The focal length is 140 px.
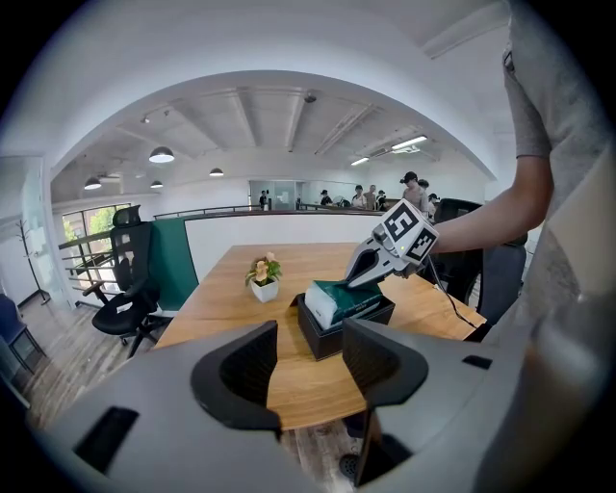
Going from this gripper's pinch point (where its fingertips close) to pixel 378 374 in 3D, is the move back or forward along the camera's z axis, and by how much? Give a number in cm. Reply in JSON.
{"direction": "back", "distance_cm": 4.8}

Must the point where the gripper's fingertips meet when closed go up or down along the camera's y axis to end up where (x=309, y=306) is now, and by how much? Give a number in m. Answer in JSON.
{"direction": "down", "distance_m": 0.075}

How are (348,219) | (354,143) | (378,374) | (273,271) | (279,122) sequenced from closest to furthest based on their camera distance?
(378,374), (273,271), (348,219), (279,122), (354,143)

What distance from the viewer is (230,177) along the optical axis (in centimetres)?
548.9

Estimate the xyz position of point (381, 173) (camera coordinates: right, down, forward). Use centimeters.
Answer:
(325.5, -319.1, 552.5)

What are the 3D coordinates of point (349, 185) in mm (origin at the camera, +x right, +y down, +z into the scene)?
(1979, -2839, 6238)

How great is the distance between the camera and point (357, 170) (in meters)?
6.079

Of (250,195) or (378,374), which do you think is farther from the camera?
(250,195)

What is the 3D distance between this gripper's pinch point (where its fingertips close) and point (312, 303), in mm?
189

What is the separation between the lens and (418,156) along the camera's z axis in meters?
3.843

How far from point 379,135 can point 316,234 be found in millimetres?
4960

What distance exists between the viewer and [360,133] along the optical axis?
12.703ft

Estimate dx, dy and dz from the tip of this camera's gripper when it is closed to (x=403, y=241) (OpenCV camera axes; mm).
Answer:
(147, -63, 97)

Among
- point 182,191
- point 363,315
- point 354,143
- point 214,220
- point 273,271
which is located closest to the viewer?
point 363,315

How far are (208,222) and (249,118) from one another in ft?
15.236

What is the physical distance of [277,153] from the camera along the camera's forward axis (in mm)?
5478

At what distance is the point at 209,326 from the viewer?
12.65 inches

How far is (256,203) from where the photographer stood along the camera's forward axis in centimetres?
605.0

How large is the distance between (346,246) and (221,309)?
0.910 meters

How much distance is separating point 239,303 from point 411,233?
1.607 ft

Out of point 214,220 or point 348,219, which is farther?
point 348,219

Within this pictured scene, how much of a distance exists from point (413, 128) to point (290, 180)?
4817mm

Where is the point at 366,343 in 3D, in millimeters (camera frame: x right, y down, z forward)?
(37, 59, 76)

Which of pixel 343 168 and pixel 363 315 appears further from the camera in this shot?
pixel 343 168

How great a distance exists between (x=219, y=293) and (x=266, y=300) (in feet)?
0.608

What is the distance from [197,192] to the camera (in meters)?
5.402

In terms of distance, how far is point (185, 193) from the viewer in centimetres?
527.4
